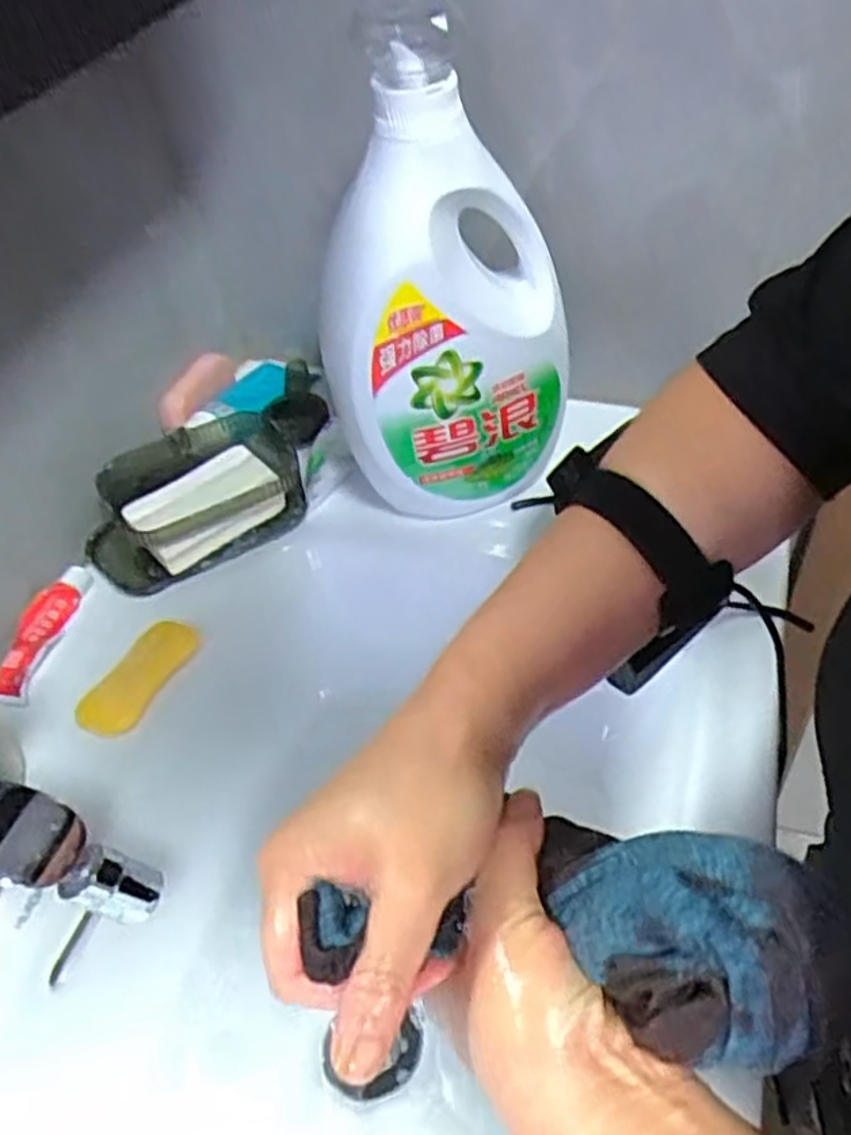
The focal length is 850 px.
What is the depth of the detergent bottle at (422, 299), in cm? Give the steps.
Endpoints: (445, 13), (445, 518)
Actual span ~ 34.4 cm
Apparent span = 518 - 13 = 505 px
Depth = focal length * actual span / apparent span = 850 * 34.4 / 505 = 57.9 cm
